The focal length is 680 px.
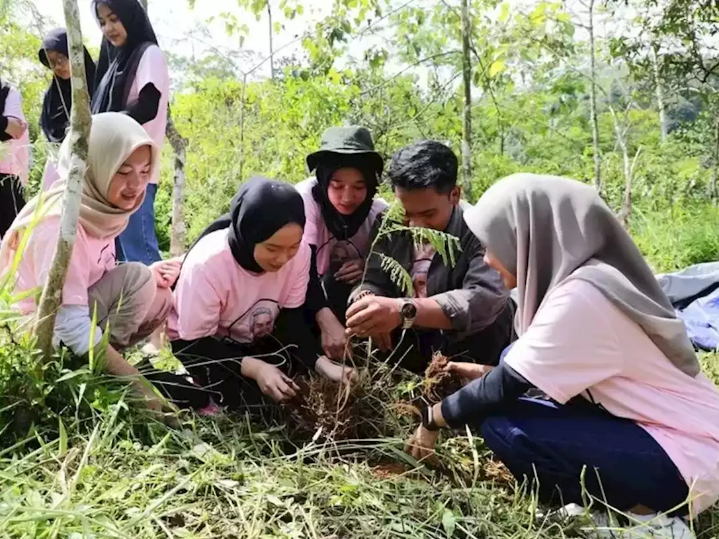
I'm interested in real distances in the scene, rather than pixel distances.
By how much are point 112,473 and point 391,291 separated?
4.49ft

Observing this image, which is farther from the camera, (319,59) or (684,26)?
(684,26)

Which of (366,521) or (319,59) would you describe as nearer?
(366,521)

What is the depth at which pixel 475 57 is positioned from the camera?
5215 millimetres

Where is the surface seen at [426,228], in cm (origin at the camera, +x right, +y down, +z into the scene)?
(24, -15, 244)

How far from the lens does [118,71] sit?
11.5 feet

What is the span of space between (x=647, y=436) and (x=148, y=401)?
141 cm

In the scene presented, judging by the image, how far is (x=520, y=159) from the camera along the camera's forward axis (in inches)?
522

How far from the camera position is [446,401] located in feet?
6.26

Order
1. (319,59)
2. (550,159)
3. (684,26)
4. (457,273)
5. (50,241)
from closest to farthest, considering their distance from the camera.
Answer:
(50,241)
(457,273)
(319,59)
(684,26)
(550,159)

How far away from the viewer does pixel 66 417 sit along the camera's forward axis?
1.89 metres

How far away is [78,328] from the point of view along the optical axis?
206cm

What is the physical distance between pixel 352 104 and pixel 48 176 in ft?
11.0

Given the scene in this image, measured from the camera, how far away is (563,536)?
169 centimetres

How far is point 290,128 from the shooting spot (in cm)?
622

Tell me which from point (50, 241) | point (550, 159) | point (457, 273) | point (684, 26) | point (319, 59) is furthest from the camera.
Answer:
point (550, 159)

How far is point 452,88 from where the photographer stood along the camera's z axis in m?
5.80

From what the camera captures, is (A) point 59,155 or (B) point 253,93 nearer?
(A) point 59,155

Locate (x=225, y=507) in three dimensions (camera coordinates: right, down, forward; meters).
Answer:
(-0.33, 0.59, 1.68)

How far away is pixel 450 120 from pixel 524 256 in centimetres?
422

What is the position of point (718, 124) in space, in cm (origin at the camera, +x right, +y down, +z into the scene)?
(451, -183, 871)

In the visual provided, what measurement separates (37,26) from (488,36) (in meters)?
3.68

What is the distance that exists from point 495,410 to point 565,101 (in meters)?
5.78
